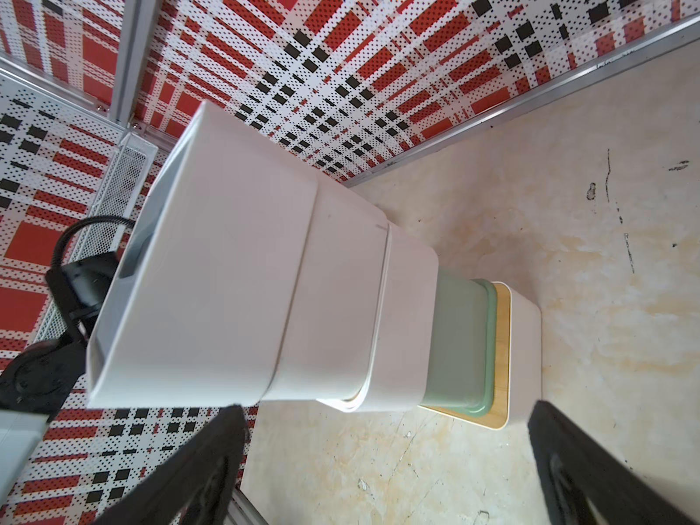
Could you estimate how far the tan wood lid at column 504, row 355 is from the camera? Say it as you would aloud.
twenty-eight centimetres
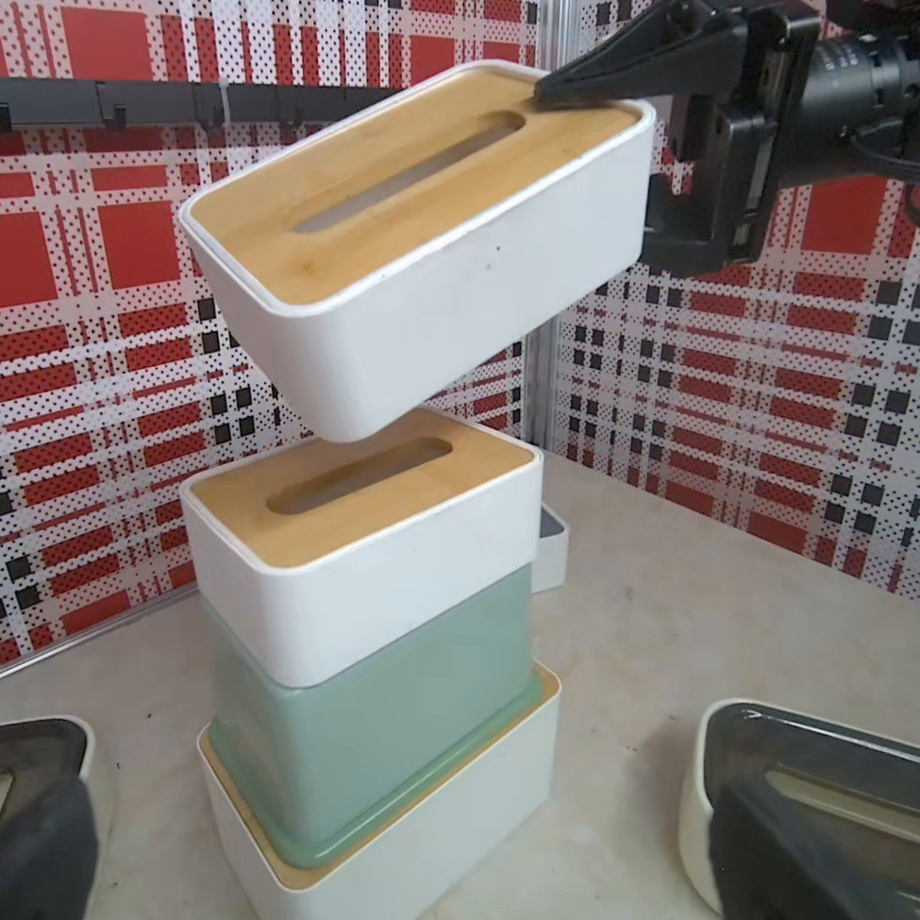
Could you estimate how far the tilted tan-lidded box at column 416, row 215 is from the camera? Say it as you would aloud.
twenty-four centimetres
